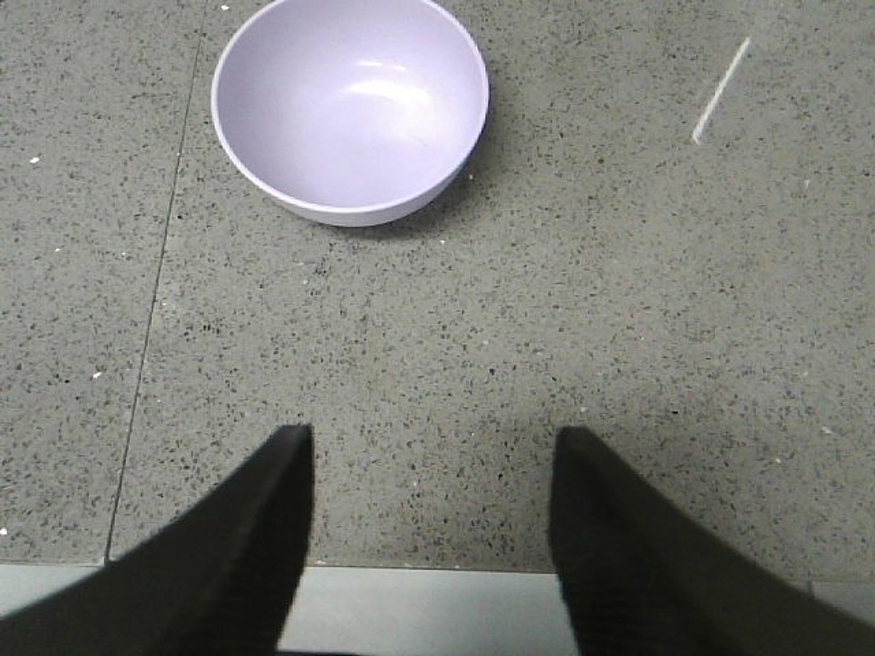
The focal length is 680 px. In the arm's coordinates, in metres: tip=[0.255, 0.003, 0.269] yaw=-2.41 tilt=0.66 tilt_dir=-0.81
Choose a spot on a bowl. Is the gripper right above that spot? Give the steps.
Bowl: at (350, 103)
Spot straight below the gripper: (434, 497)
Error right in the image ≈ -0.050 m
Error up in the image ≈ 0.210 m
Image right, in the arm's axes = (cos(yaw), sin(yaw)) = (cos(-2.41), sin(-2.41)) = (-0.744, -0.668)
Image up, in the arm's axes = (-sin(yaw), cos(yaw)) = (0.668, -0.744)
Move = error right · image right + error up · image up = -0.050 · (-0.744, -0.668) + 0.210 · (0.668, -0.744) = (0.177, -0.123) m
Target = tip + move = (0.255, 0.003) + (0.177, -0.123) = (0.432, -0.120) m
Length of the move = √(0.177² + (-0.123)²) = 0.216 m
Lined up (within 0.02 m)? 0.216 ≥ 0.02, so no
